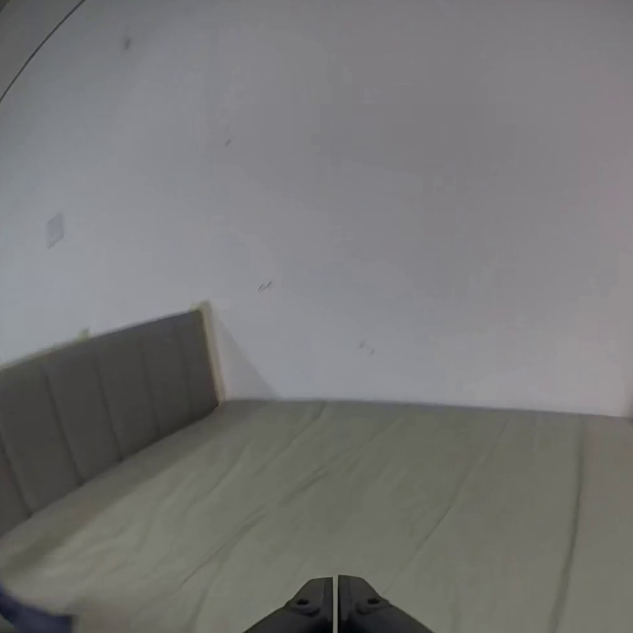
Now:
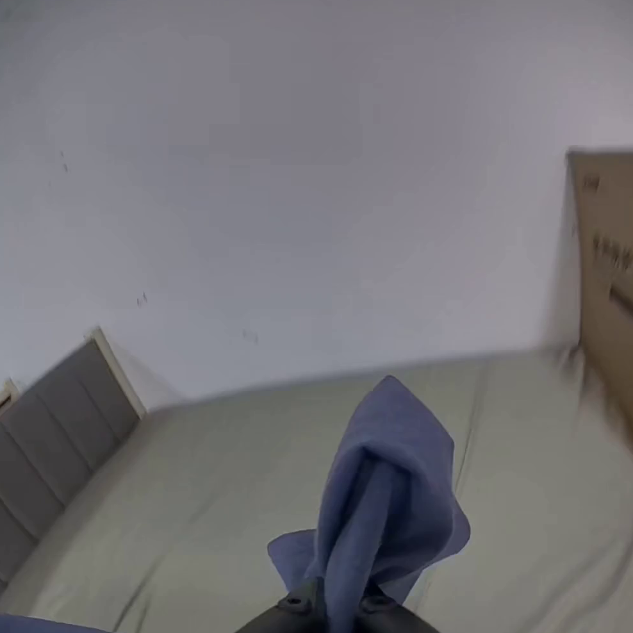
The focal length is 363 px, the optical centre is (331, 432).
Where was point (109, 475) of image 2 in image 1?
[181, 441]
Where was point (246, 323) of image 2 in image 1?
[366, 335]
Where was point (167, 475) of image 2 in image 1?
[256, 452]
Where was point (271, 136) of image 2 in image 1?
[438, 172]
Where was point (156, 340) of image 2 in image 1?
[264, 330]
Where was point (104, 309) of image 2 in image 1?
[220, 286]
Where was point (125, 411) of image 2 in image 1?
[208, 390]
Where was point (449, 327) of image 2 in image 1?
[554, 383]
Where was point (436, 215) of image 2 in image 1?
[565, 278]
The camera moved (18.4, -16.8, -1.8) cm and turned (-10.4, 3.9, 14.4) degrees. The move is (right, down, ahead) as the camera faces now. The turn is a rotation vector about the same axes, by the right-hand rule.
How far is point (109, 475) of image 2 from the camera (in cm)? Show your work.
Match in image 1: (181, 441)
Lens distortion: too large to triangulate
Depth by eye ≈ 99.7 cm
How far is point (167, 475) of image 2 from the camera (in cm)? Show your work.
Match in image 1: (256, 452)
Lens distortion: too large to triangulate
Depth by eye ≈ 88.8 cm
